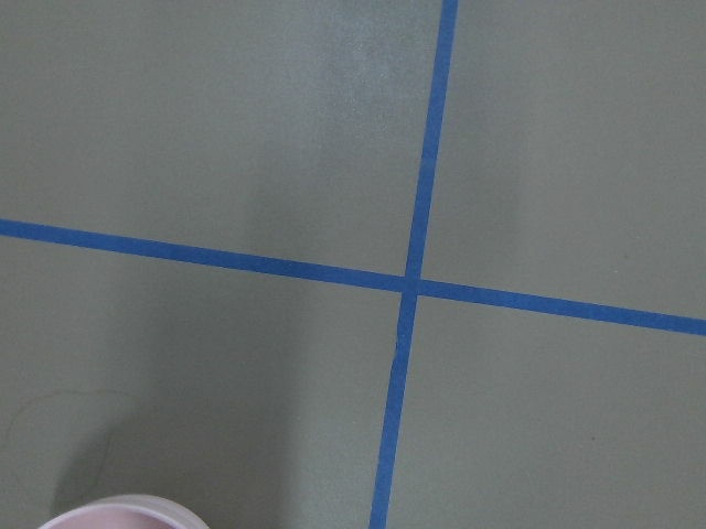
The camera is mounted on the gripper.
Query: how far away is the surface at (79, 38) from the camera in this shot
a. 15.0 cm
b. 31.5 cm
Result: b
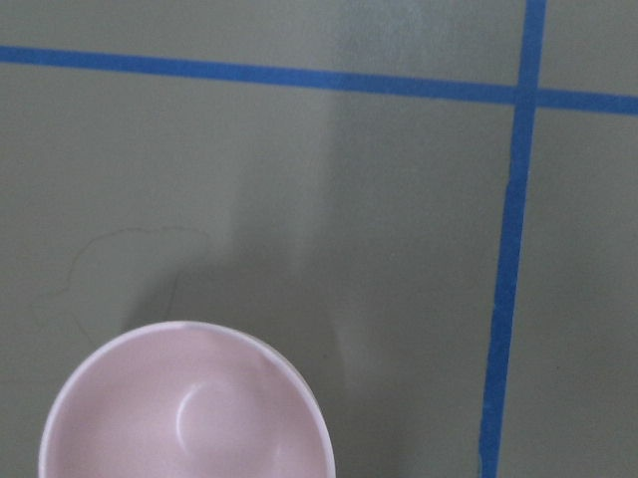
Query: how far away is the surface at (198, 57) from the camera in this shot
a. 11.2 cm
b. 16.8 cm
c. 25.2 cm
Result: c
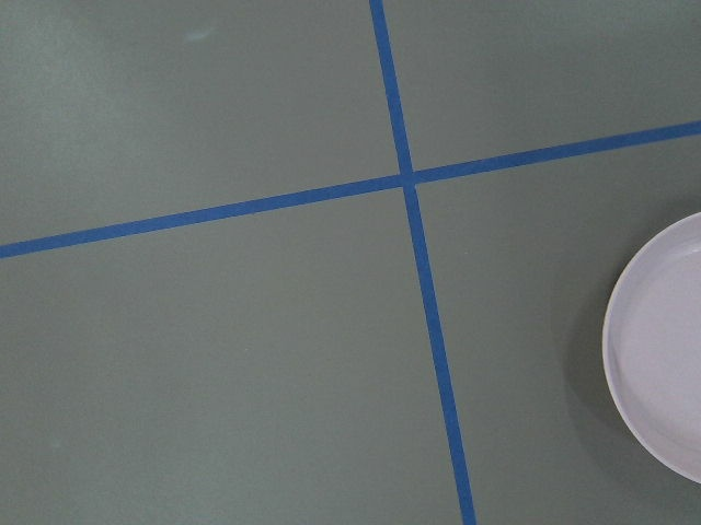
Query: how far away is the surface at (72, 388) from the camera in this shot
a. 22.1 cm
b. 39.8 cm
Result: b
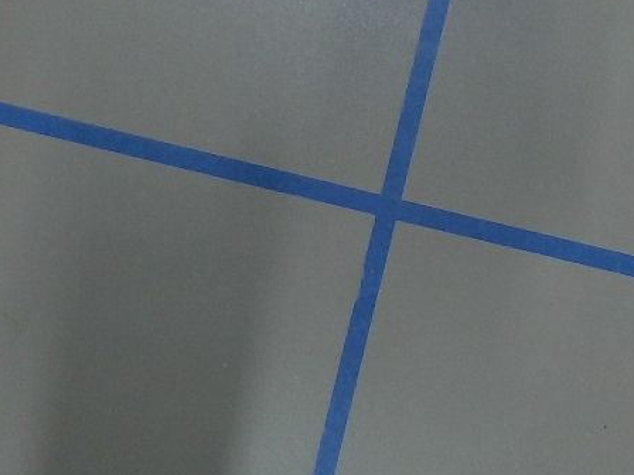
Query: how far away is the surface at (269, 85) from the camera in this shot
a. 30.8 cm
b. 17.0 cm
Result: a
